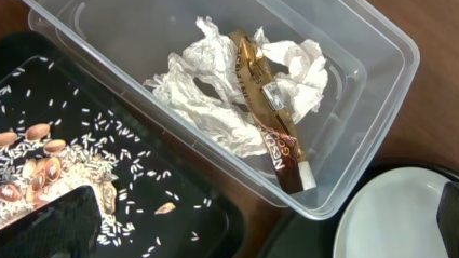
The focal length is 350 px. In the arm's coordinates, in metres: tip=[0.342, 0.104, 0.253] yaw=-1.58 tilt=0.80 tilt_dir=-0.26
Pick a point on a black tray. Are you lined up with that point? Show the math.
Black tray: pixel (23, 63)
Going straight down, the gripper lands at: (203, 194)
Gap right in the image ≈ -0.176 m
Gap up in the image ≈ 0.115 m
Image right, in the arm's axes = (cos(yaw), sin(yaw)) = (cos(-1.58), sin(-1.58)) = (-0.009, -1.000)
Image up, in the arm's axes = (-sin(yaw), cos(yaw)) = (1.000, -0.009)
Move = gap right * image right + gap up * image up = -0.176 * (-0.009, -1.000) + 0.115 * (1.000, -0.009) = (0.117, 0.175) m
New position = tip + move = (0.342, 0.104) + (0.117, 0.175) = (0.459, 0.279) m
Length of the move = sqrt(0.117^2 + 0.175^2) = 0.211 m
Lined up (within 0.02 m)? 0.211 >= 0.02, so no
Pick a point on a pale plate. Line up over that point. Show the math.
Pale plate: pixel (390, 242)
Going straight down, the gripper lands at: (203, 194)
Gap right in the image ≈ 0.197 m
Gap up in the image ≈ -0.048 m
Image right, in the arm's axes = (cos(yaw), sin(yaw)) = (cos(-1.58), sin(-1.58)) = (-0.009, -1.000)
Image up, in the arm's axes = (-sin(yaw), cos(yaw)) = (1.000, -0.009)
Move = gap right * image right + gap up * image up = 0.197 * (-0.009, -1.000) + (-0.048) * (1.000, -0.009) = (-0.050, -0.197) m
New position = tip + move = (0.342, 0.104) + (-0.050, -0.197) = (0.292, -0.093) m
Length of the move = sqrt((-0.050)^2 + (-0.197)^2) = 0.203 m
Already lined up (within 0.02 m)? 0.203 >= 0.02, so no
